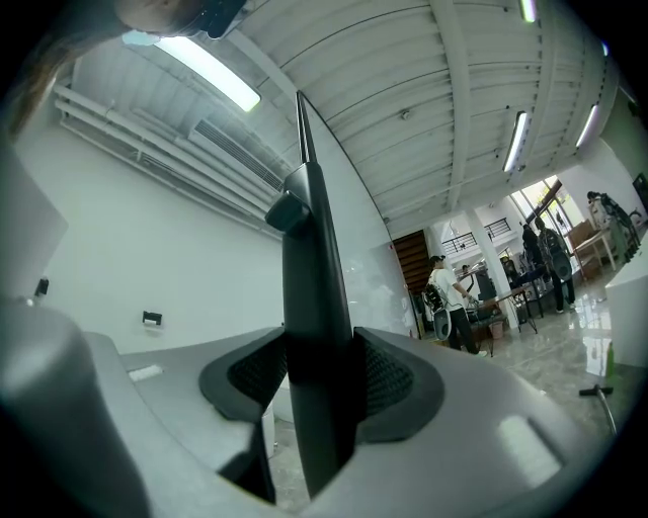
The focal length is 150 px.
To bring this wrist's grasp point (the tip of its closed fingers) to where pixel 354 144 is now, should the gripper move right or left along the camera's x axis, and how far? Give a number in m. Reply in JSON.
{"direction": "right", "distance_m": 0.386}

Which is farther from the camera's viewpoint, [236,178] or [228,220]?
[228,220]

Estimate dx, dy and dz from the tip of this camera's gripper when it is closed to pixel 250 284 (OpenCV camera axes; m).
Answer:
(-0.906, 0.313, 1.723)

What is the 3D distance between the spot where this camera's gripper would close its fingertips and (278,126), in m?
1.807

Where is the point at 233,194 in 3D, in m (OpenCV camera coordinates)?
(-1.090, -0.759, 1.652)

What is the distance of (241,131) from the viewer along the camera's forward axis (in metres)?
1.181

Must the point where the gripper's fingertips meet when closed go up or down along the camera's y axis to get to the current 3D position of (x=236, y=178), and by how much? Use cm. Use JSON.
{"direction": "up", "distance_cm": 95.0}

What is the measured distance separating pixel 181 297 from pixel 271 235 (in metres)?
1.564

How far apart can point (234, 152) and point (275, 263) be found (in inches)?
63.77

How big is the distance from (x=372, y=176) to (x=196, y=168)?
2163mm

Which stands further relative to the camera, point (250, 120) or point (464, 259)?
point (464, 259)

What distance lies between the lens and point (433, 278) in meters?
1.870

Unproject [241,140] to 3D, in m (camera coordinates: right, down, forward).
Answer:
(-0.849, -1.228, 1.269)

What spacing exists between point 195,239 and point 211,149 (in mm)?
977

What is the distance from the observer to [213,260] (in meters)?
1.512

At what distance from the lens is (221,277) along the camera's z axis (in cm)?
153.0

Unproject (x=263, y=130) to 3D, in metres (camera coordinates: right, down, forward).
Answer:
(-0.584, -1.271, 1.219)

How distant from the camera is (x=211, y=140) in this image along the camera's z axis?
42.57 inches

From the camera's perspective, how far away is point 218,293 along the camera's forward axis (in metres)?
1.439

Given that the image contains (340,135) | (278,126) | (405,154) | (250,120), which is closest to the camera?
(250,120)

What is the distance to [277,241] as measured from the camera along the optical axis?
256.7 cm

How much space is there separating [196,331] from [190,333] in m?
0.063

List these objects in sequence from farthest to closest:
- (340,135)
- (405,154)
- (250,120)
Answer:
(405,154) → (340,135) → (250,120)

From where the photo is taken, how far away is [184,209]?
1359 mm

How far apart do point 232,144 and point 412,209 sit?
3200mm

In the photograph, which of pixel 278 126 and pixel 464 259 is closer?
pixel 278 126

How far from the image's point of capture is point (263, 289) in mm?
1971
